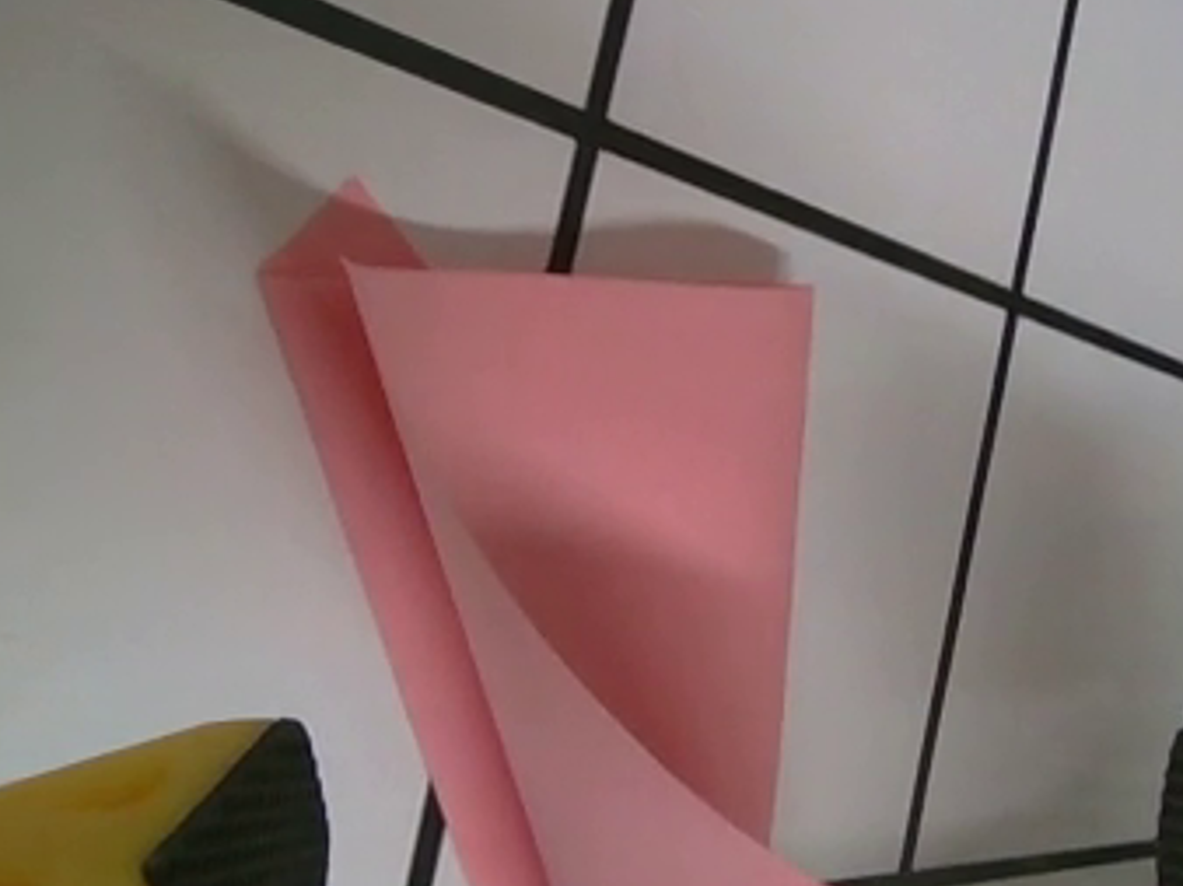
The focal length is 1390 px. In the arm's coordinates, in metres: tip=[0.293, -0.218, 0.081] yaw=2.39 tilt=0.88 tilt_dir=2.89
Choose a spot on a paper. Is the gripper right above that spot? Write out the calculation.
Paper: at (561, 457)
Where the gripper would land: (231, 572)
Gap right in the picture ≈ 0.041 m
Gap up in the picture ≈ 0.006 m
Picture right, in the arm's axes = (cos(yaw), sin(yaw)) = (cos(2.39), sin(2.39)) = (-0.731, 0.683)
Picture up, in the arm's axes = (-sin(yaw), cos(yaw)) = (-0.683, -0.731)
Move = gap right × picture right + gap up × picture up = 0.041 × (-0.731, 0.683) + 0.006 × (-0.683, -0.731) = (-0.034, 0.024) m
Target = tip + move = (0.293, -0.218) + (-0.034, 0.024) = (0.259, -0.194) m
Distance to move = √((-0.034)² + 0.024²) = 0.042 m
Lined up (within 0.02 m)? 0.042 ≥ 0.02, so no
